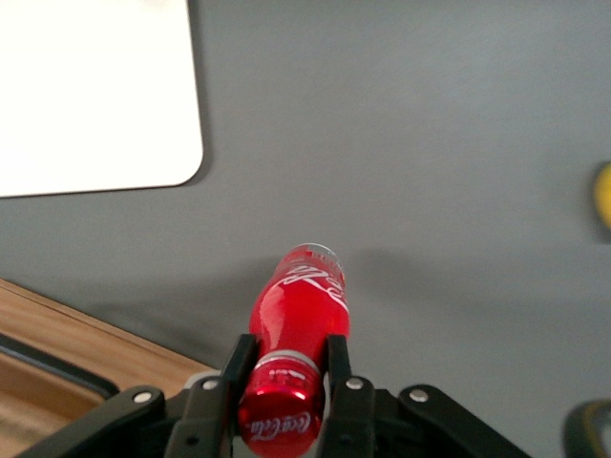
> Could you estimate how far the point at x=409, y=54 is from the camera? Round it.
38 centimeters
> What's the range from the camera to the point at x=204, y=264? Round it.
42 centimeters
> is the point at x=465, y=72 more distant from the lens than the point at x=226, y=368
yes
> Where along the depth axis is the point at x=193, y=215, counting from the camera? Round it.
41 centimeters
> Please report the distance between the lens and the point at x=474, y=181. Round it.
40 centimeters
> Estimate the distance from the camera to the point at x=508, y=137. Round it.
39 centimeters
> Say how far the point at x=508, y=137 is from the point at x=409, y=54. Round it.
14 centimeters
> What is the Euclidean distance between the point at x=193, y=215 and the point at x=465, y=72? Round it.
33 centimeters
